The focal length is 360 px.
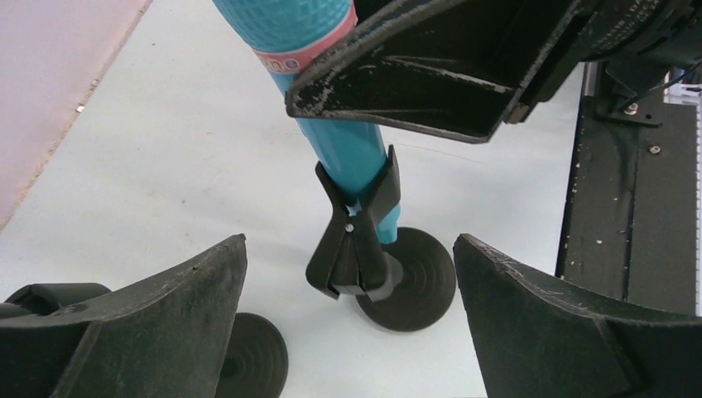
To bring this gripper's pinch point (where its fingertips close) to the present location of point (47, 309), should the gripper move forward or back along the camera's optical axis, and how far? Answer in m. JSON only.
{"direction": "forward", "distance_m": 0.029}

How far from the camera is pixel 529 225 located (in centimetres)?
39.5

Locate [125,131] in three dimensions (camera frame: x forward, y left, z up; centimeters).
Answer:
(53.1, 34.3, 10.2)

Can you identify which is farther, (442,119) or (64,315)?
(442,119)

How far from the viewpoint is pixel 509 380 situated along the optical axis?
9.8cm

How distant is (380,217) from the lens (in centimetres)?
19.1

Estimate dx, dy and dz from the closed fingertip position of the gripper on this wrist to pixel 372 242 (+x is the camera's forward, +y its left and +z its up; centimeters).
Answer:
(2.5, -1.1, -0.2)

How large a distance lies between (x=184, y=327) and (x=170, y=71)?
1.907ft

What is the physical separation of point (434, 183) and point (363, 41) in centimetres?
33.1

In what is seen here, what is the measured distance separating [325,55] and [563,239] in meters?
0.369

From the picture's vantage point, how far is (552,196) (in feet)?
1.320

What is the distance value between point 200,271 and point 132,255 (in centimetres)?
42.7

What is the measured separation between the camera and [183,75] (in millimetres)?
555

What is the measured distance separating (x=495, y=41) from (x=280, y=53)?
0.076m

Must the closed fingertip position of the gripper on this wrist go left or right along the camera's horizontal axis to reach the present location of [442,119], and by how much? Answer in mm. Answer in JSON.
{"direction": "right", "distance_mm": 37}

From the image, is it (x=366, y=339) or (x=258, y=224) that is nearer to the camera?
(x=366, y=339)

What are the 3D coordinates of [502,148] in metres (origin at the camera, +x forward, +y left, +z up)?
(0.432, -0.181, 0.062)

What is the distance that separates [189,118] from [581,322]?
55.6 centimetres

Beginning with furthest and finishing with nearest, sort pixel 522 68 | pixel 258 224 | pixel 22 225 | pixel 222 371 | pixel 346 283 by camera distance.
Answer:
pixel 22 225
pixel 258 224
pixel 222 371
pixel 346 283
pixel 522 68

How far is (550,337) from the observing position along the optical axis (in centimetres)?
7.7

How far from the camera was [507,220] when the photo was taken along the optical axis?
40.0 cm

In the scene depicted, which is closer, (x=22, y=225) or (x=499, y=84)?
(x=499, y=84)

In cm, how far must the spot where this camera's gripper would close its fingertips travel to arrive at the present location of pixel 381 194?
4.4

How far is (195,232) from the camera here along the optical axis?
452mm

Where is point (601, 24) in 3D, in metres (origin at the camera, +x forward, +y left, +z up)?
(0.128, -0.090, 0.063)

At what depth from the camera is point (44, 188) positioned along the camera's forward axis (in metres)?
0.515

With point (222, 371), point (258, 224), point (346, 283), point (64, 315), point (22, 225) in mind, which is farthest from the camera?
point (22, 225)
